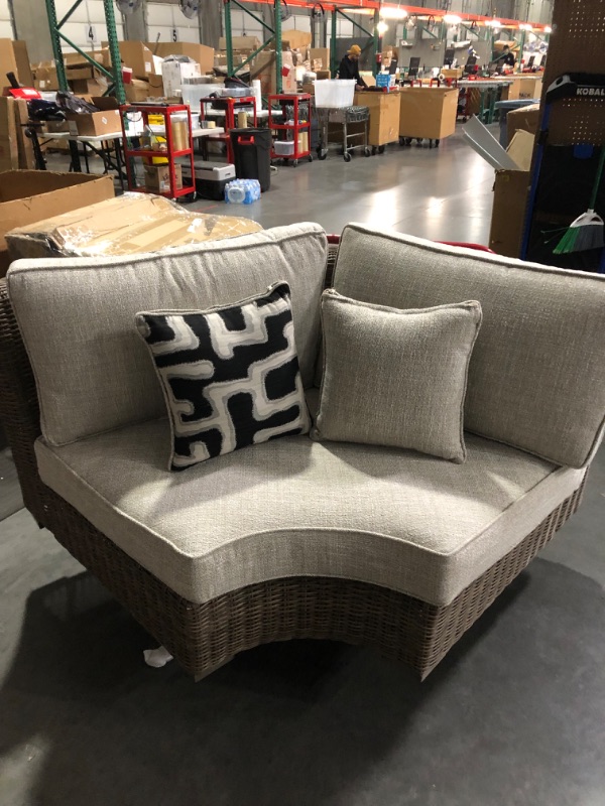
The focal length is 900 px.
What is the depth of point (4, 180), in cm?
442.0
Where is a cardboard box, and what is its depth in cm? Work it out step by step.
Position in the image: (124, 230)
Opposite edges: (7, 238), (255, 222)
Size in pixels = √((255 - 7)² + (238 - 222)²) = 249 px
True size ≈ 92.8 cm
Depth = focal length × true size / size in pixels = 900 × 92.8 / 249 = 335.4 cm
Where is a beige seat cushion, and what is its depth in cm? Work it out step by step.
Position in the image: (307, 508)
Opposite edges: (44, 480), (545, 516)
Size in pixels = √((545 - 44)² + (516 - 480)²) = 502 px
True size ≈ 121.6 cm
Depth = focal length × true size / size in pixels = 900 × 121.6 / 502 = 218.0 cm
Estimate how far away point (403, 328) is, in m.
2.38
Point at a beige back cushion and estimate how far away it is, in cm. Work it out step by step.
Position in the image: (123, 287)
Opposite edges: (32, 363), (326, 251)
Size in pixels = √((326 - 32)² + (363 - 251)²) = 315 px
True size ≈ 83.1 cm
Depth = focal length × true size / size in pixels = 900 × 83.1 / 315 = 237.4 cm
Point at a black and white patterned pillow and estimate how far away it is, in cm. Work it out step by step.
Position in the image: (227, 375)
Opposite edges: (211, 457), (243, 300)
Size in pixels = √((243 - 211)² + (457 - 300)²) = 160 px
True size ≈ 41.5 cm
Depth = focal length × true size / size in pixels = 900 × 41.5 / 160 = 233.4 cm
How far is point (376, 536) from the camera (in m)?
2.12
